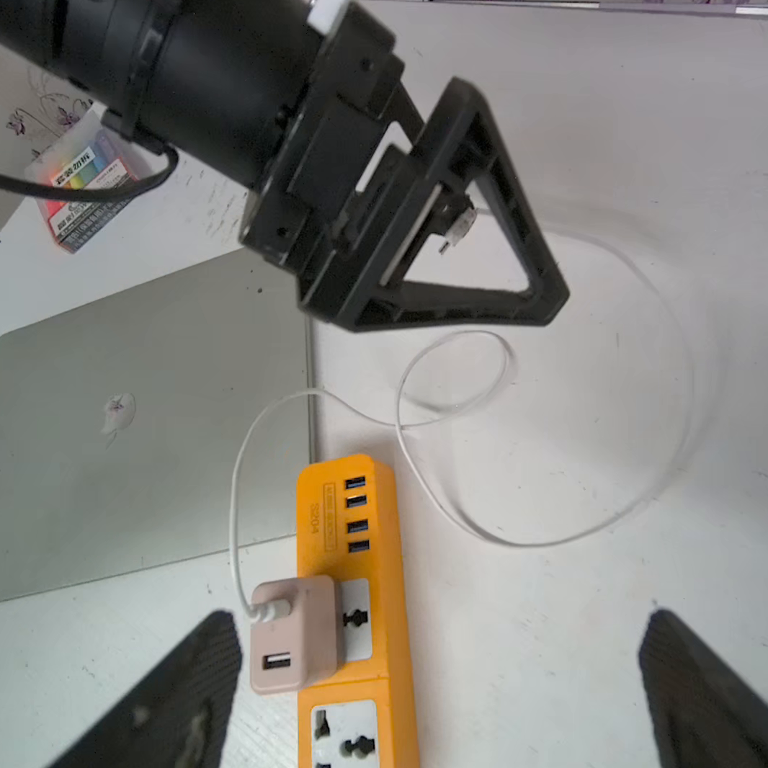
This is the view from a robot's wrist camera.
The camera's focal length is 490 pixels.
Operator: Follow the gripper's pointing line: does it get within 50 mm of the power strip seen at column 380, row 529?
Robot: no
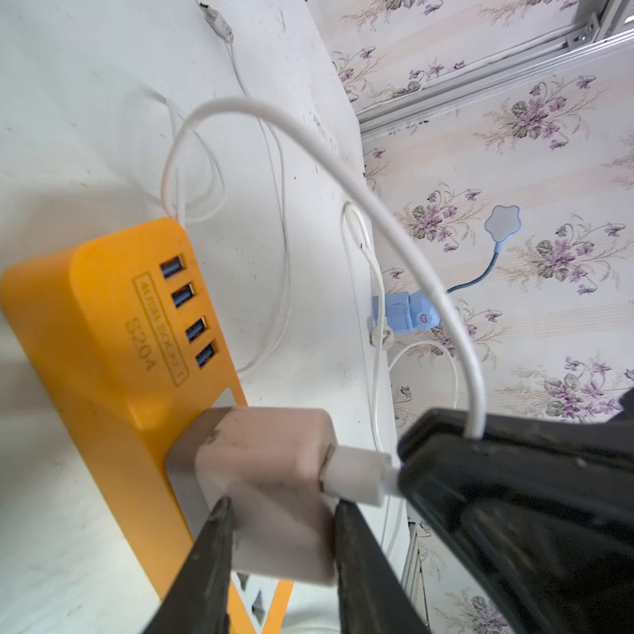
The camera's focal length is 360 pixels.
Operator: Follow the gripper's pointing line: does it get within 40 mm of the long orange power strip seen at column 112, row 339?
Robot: no
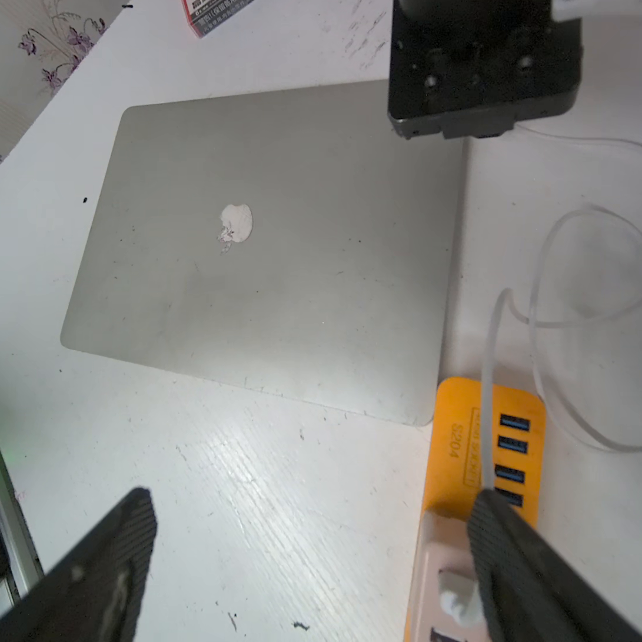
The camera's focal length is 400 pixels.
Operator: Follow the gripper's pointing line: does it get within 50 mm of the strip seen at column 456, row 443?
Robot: no
